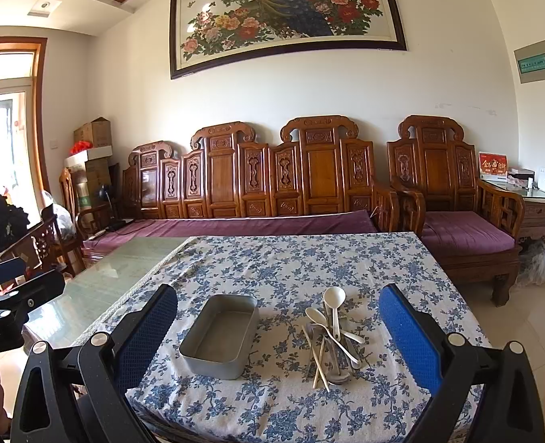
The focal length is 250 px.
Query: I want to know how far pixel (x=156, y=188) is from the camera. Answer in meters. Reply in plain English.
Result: 1.92 metres or so.
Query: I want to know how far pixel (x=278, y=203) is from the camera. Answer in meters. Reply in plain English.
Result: 1.67 metres or so.
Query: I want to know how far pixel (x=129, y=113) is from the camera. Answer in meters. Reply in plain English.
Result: 1.86 metres or so.
